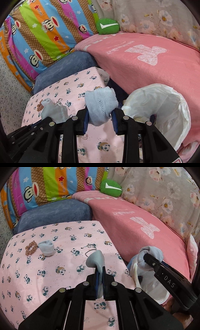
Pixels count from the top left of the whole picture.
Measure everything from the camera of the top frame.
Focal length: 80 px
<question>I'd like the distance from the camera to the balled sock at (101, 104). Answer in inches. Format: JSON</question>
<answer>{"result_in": 3.7}</answer>
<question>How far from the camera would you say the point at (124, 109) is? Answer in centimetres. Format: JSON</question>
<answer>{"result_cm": 21.6}</answer>
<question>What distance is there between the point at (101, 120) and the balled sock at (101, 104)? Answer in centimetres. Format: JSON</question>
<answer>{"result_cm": 2.2}</answer>
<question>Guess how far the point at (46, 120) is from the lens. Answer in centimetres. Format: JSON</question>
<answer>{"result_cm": 11.7}</answer>
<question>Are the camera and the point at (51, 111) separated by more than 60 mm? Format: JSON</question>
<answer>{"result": true}</answer>
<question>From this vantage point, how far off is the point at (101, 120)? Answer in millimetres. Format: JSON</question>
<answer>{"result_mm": 92}</answer>
